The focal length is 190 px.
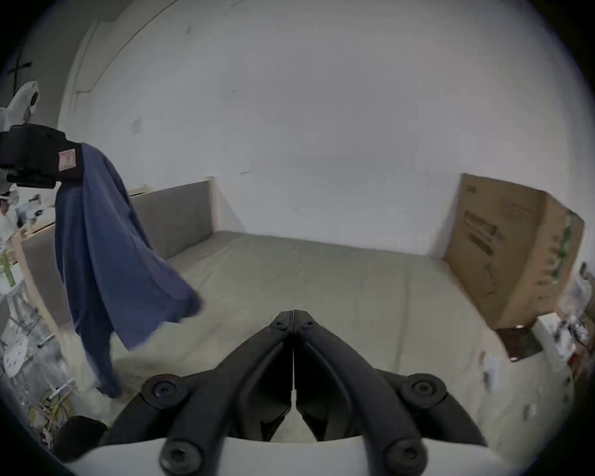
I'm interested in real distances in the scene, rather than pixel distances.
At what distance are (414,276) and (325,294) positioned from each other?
43.5cm

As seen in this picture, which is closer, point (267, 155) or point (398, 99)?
point (398, 99)

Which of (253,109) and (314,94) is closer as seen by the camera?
(314,94)

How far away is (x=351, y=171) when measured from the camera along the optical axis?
89.8 centimetres

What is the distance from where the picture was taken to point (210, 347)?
0.400 metres

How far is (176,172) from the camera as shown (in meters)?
1.230

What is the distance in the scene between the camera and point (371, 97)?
721 millimetres

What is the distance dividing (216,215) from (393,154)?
3.839 ft

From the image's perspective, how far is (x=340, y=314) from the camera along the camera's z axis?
1.786 ft

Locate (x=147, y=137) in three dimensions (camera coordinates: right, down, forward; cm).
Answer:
(-140.0, -95.2, 120.5)

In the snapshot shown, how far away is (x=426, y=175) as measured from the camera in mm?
785

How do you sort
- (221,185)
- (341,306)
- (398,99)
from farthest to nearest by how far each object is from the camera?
(221,185), (398,99), (341,306)

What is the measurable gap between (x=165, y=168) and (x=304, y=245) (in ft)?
4.351

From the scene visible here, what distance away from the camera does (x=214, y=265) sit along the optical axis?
2.633 ft

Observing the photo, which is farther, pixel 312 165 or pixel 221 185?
pixel 221 185

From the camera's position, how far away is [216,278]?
705mm

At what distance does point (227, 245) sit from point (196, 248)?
189 mm

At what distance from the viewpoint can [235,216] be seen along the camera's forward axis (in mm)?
1199

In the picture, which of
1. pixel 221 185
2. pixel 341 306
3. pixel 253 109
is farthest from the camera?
pixel 221 185

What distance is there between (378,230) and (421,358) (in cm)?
71.3

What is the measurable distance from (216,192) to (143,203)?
559 mm

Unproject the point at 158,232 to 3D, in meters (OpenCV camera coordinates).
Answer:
(-0.694, -0.025, 0.767)

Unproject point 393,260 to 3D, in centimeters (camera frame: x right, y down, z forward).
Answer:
(48.7, 11.6, 86.9)
